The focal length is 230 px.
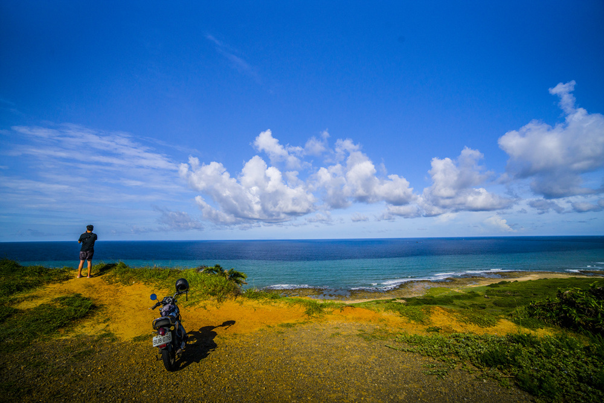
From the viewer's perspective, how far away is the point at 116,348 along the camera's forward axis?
7.29 meters

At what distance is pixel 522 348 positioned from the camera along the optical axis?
7238 mm

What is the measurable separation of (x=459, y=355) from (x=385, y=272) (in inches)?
1656

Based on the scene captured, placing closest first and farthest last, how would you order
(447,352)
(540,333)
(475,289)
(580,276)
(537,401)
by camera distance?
(537,401) → (447,352) → (540,333) → (475,289) → (580,276)

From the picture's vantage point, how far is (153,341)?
5785mm

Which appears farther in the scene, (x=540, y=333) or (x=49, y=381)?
(x=540, y=333)

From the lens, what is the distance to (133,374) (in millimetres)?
6012

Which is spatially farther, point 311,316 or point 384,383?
point 311,316

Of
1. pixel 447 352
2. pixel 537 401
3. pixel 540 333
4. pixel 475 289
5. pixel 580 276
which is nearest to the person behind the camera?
pixel 537 401

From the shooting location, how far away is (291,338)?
28.7 feet

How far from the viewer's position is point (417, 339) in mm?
8648

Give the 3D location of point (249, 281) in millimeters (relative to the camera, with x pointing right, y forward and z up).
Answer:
(-8454, 37938, -12999)

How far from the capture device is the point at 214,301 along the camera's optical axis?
12359mm

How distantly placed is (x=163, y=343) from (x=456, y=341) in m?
9.39

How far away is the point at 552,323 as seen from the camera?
1008 centimetres

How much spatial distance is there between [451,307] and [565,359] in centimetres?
1213

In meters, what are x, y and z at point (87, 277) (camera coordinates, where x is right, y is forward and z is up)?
(-12.70, 13.91, -4.51)

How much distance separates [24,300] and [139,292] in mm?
4220

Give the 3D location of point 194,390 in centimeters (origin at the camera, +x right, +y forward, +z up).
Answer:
(-251, 548, -441)

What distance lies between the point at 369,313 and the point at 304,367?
637 centimetres

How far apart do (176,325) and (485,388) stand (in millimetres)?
8188

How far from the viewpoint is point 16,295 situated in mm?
10812

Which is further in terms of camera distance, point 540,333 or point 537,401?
point 540,333
